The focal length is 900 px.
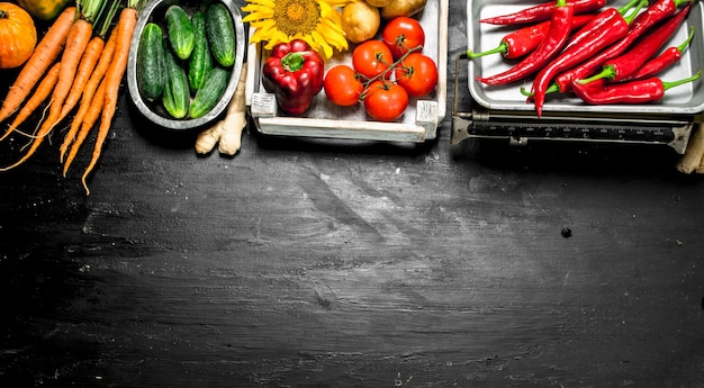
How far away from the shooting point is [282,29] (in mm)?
2098

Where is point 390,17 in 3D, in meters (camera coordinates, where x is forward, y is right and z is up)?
(2.14, 0.09, 0.42)

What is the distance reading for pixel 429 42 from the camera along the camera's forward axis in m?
2.19

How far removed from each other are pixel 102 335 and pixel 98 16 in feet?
2.60

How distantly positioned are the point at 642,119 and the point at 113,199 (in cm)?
128

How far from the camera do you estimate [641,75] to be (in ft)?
6.66

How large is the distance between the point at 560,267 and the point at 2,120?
4.69 ft

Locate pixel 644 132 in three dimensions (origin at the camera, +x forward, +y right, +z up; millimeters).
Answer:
(2064, 669, 141)

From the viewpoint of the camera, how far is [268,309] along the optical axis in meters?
2.21

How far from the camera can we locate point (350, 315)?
2.20 metres

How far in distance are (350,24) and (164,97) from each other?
0.48m

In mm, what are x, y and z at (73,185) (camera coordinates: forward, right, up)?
(2262, -696, 22)

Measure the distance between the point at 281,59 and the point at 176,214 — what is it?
0.49 m

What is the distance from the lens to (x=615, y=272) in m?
2.19

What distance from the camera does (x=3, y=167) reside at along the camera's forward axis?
2.26 meters

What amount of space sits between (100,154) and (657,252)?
1.40 m

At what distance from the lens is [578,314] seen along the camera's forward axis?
85.8 inches

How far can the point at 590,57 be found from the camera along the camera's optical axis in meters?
2.05
